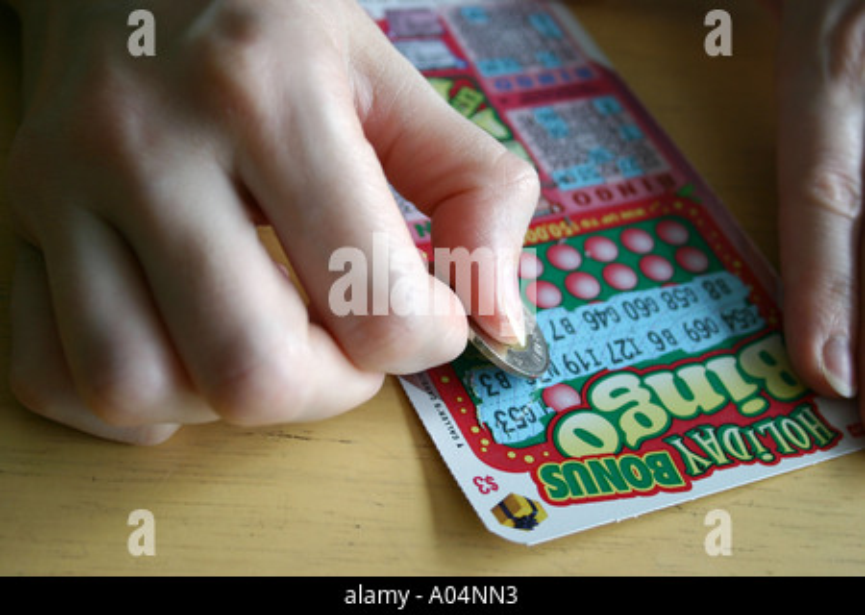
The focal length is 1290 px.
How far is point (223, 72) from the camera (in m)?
0.278
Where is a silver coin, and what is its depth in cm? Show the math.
Pixel: (514, 352)
Edge pixels: (469, 339), (548, 358)
Apparent size = √((548 - 469)² + (358 - 339)²) = 81 px
Actual size ≈ 2.0 cm
Distance = focal length · actual size / apparent size = 1290 · 2.0 / 81 = 31.9 cm
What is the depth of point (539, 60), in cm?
41.3
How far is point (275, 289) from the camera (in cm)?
27.2
